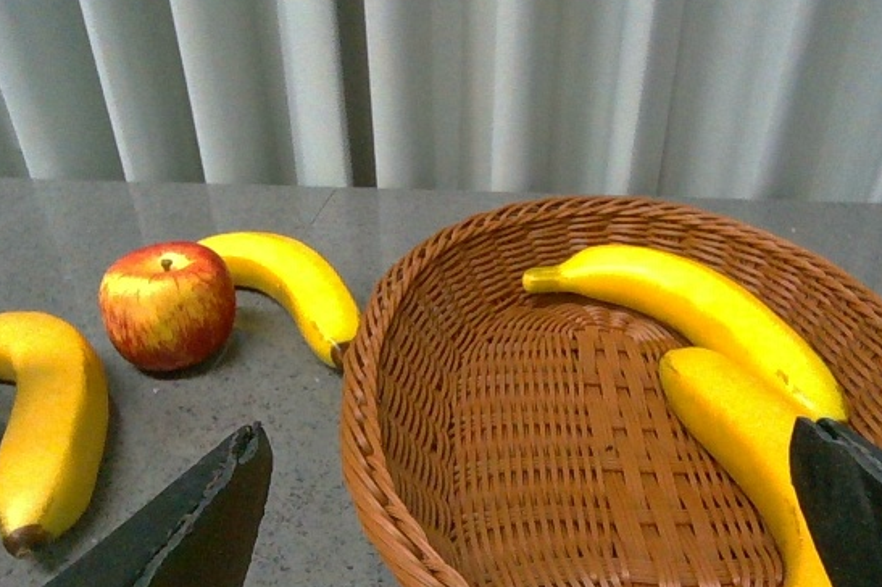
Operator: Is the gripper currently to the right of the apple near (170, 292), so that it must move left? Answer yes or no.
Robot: Yes
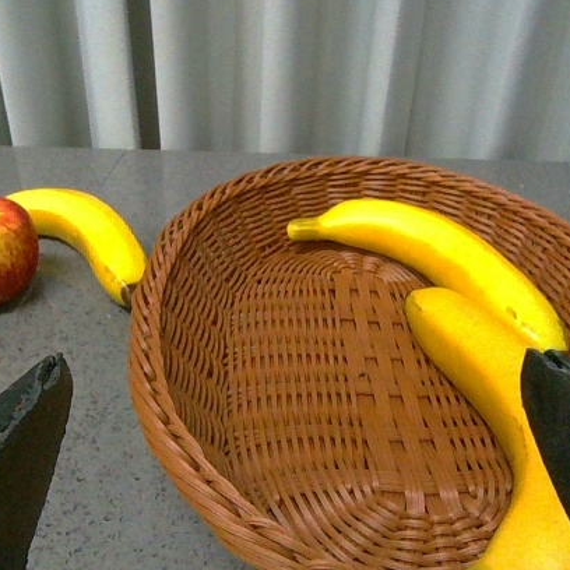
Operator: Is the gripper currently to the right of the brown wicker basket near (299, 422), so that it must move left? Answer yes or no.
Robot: No
